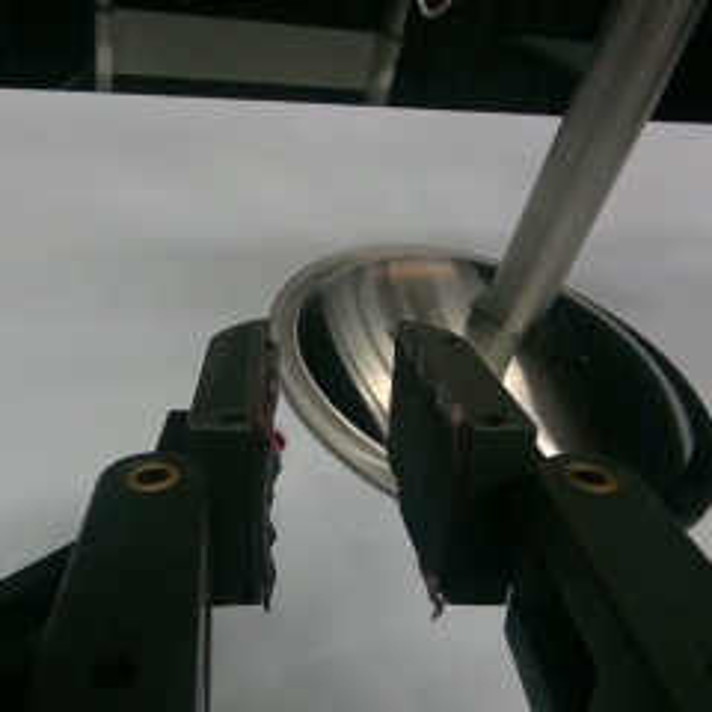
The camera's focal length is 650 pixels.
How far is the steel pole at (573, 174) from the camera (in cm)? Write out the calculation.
Actual size ≈ 1.9 cm
Opposite edges: (544, 160), (610, 193)
Size in the image = √((610 − 544)² + (193 − 160)²) = 74 px
Distance = focal length × actual size ÷ size in the image = 650 × 1.9 ÷ 74 = 16.7 cm
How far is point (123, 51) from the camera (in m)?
1.486
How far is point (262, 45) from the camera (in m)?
1.563
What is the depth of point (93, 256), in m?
0.226
